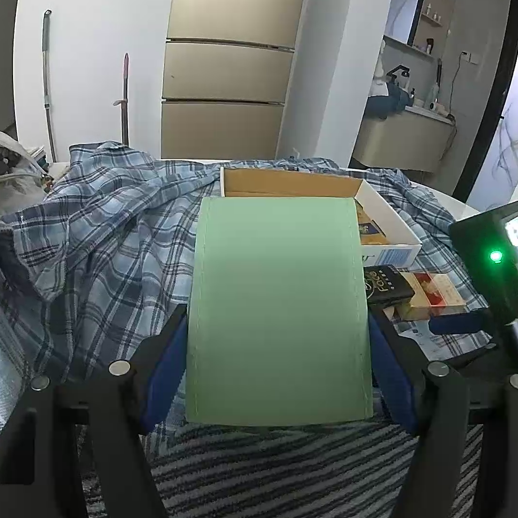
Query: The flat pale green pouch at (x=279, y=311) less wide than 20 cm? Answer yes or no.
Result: Yes.
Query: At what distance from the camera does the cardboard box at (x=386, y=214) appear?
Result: 0.428 m.
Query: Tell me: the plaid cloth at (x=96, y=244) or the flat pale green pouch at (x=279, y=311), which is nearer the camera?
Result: The flat pale green pouch.
